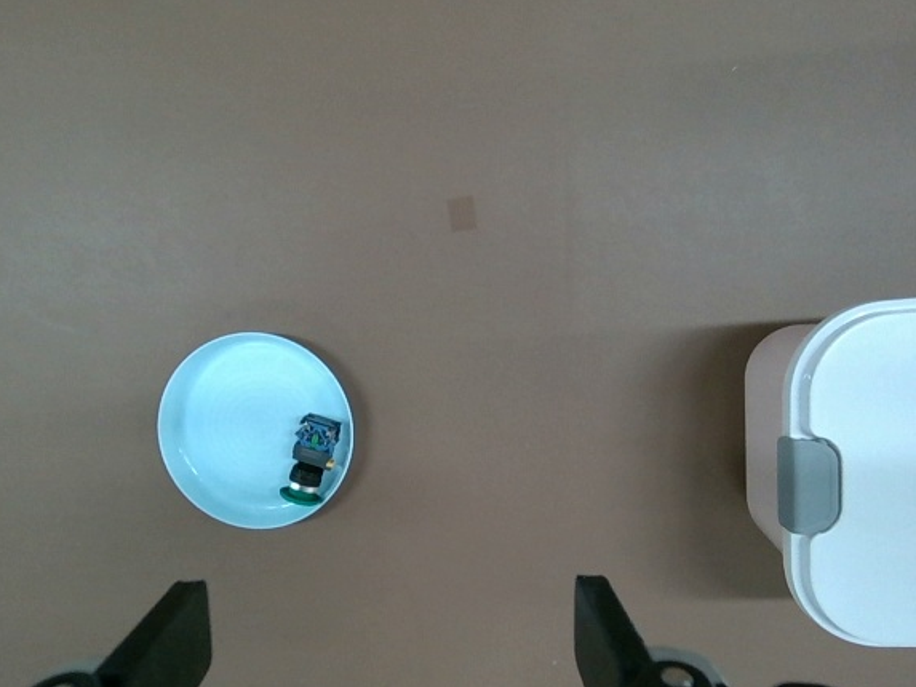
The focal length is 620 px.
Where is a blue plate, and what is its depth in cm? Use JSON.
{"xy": [235, 400], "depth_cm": 58.7}
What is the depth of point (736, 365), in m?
0.555
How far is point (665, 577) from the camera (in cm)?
57.7
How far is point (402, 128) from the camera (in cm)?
55.4
